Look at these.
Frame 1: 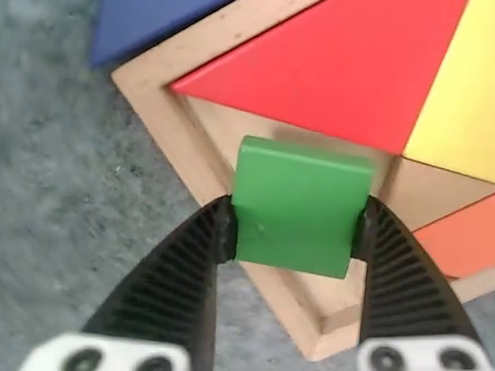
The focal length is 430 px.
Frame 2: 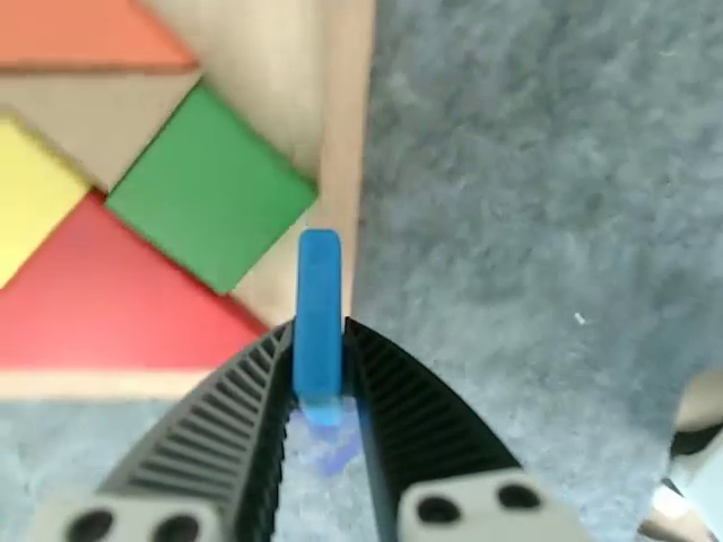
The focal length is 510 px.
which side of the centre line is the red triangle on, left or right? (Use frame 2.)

left

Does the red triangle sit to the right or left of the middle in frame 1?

right

